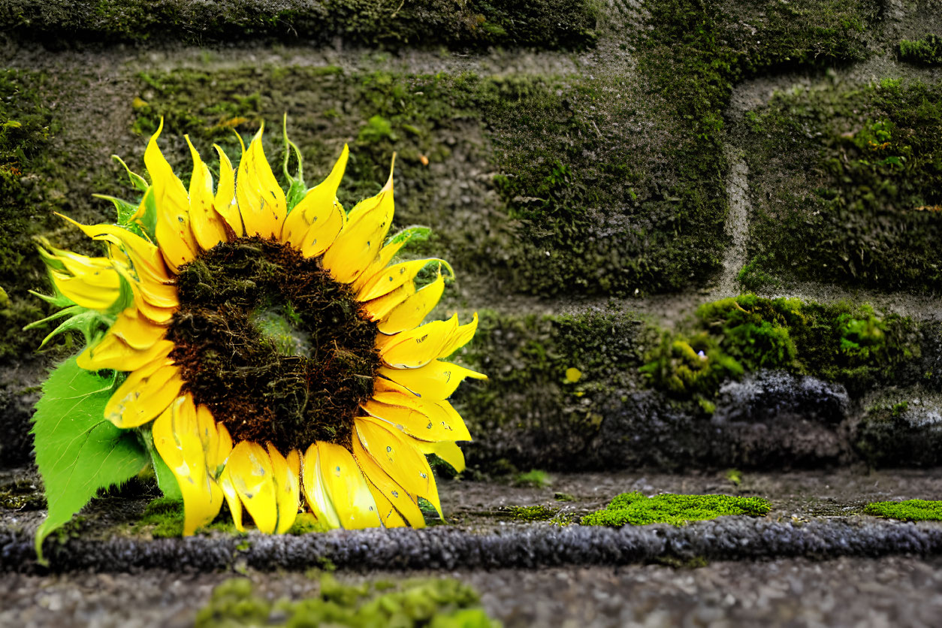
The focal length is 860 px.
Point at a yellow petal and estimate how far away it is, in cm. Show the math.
Location: (170, 207)
Endpoints: (161, 119), (178, 271)
Apparent span = sqrt((178 - 161)^2 + (271 - 119)^2) = 153 px
Real span: about 6.5 cm
Depth = focal length * real span / apparent span = 860 * 6.5 / 153 = 36.5 cm
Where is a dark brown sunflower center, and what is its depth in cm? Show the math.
Location: (273, 345)
Endpoints: (193, 260), (351, 430)
Apparent span = sqrt((351 - 193)^2 + (430 - 260)^2) = 232 px
Real span: about 10.1 cm
Depth = focal length * real span / apparent span = 860 * 10.1 / 232 = 37.4 cm
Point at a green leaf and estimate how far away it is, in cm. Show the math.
Location: (79, 445)
Endpoints: (47, 563), (73, 357)
Apparent span = sqrt((73 - 47)^2 + (563 - 357)^2) = 208 px
Real span: about 8.5 cm
Depth = focal length * real span / apparent span = 860 * 8.5 / 208 = 35.1 cm
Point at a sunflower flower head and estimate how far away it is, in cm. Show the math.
Location: (264, 348)
Endpoints: (67, 219), (460, 468)
Apparent span = sqrt((460 - 67)^2 + (468 - 219)^2) = 465 px
Real span: about 20.3 cm
Depth = focal length * real span / apparent span = 860 * 20.3 / 465 = 37.5 cm
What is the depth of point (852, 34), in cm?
52.2
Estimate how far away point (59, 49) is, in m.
0.472
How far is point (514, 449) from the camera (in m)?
0.494
